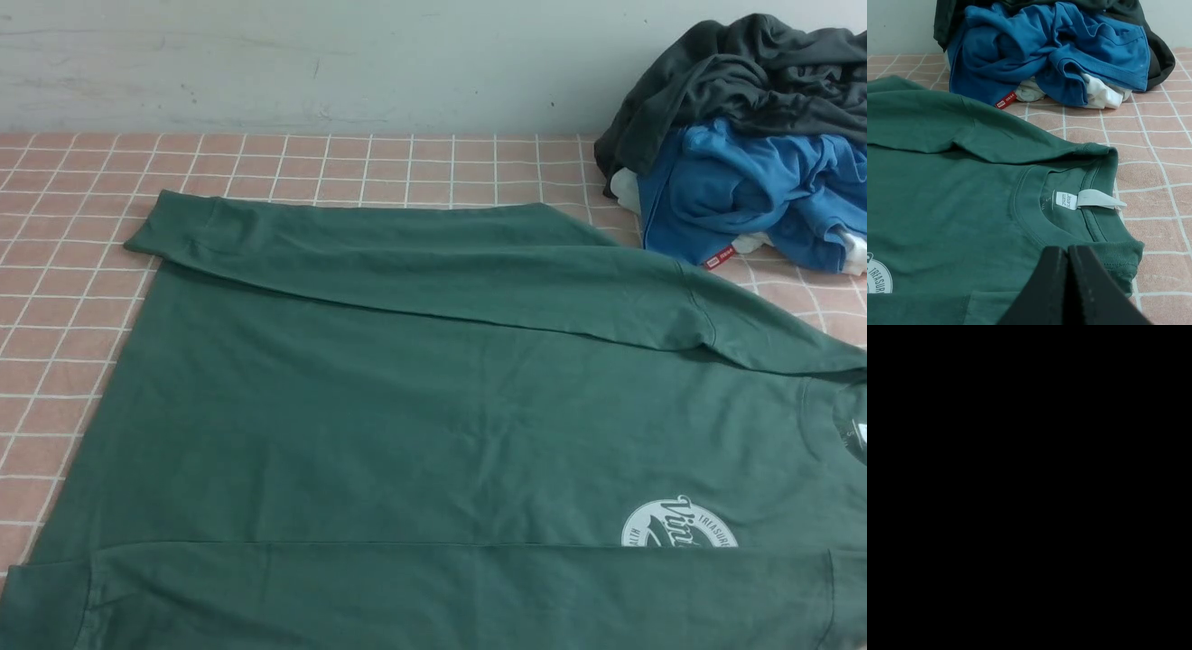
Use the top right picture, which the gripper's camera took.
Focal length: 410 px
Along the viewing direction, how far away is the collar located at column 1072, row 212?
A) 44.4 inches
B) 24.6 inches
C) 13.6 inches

C

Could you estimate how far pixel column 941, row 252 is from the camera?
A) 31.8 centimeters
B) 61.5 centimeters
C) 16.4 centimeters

A

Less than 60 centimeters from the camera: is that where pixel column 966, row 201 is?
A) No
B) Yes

B

